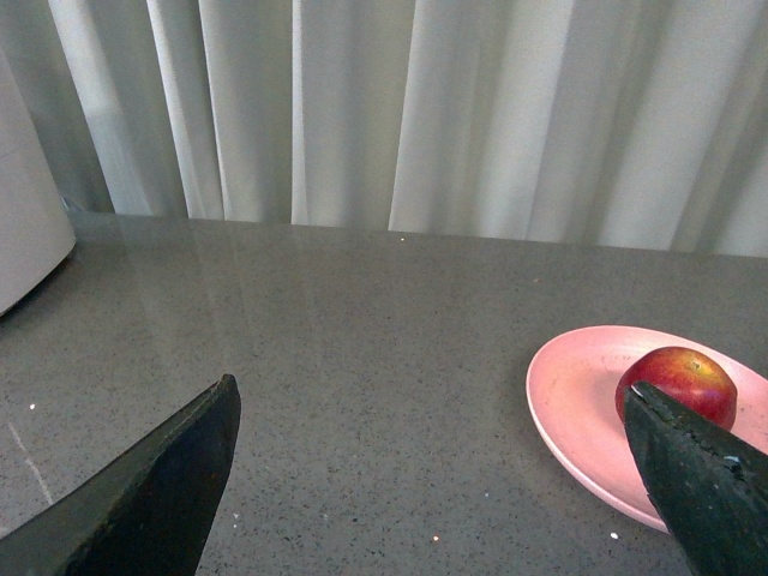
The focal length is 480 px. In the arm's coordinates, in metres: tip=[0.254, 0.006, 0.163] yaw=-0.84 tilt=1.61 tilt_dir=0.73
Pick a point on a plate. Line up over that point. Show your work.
Plate: pixel (577, 369)
Going straight down, the gripper lands: below the picture
Gap right in the picture ~ 0.188 m
Gap up in the picture ~ 0.297 m
Picture right, in the arm's axes = (cos(yaw), sin(yaw)) = (cos(-0.84), sin(-0.84)) = (0.667, -0.745)
Picture up, in the arm's axes = (-sin(yaw), cos(yaw)) = (0.745, 0.667)
Move = gap right * picture right + gap up * picture up = 0.188 * (0.667, -0.745) + 0.297 * (0.745, 0.667) = (0.347, 0.058) m
Goal = tip + move = (0.254, 0.006) + (0.347, 0.058) = (0.601, 0.064) m
Length of the move = sqrt(0.347**2 + 0.058**2) = 0.352 m
Lined up already (within 0.02 m)? 0.352 >= 0.02, so no
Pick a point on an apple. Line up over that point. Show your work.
Apple: pixel (684, 372)
Going straight down, the gripper lands: below the picture
Gap right in the picture ~ 0.225 m
Gap up in the picture ~ 0.211 m
Picture right, in the arm's axes = (cos(yaw), sin(yaw)) = (cos(-0.84), sin(-0.84)) = (0.667, -0.745)
Picture up, in the arm's axes = (-sin(yaw), cos(yaw)) = (0.745, 0.667)
Move = gap right * picture right + gap up * picture up = 0.225 * (0.667, -0.745) + 0.211 * (0.745, 0.667) = (0.307, -0.027) m
Goal = tip + move = (0.254, 0.006) + (0.307, -0.027) = (0.561, -0.021) m
Length of the move = sqrt(0.307**2 + (-0.027)**2) = 0.308 m
Lined up already (within 0.02 m)? 0.308 >= 0.02, so no
